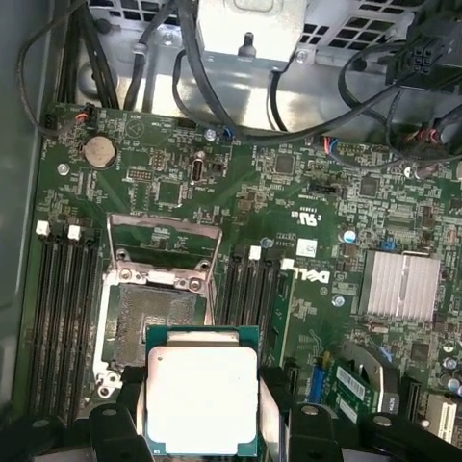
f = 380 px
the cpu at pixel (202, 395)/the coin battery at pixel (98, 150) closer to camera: The cpu.
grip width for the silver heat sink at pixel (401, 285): 0.046 m.
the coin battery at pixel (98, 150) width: 0.022 m.
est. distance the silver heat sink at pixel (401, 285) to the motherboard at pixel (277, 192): 0.101 m.
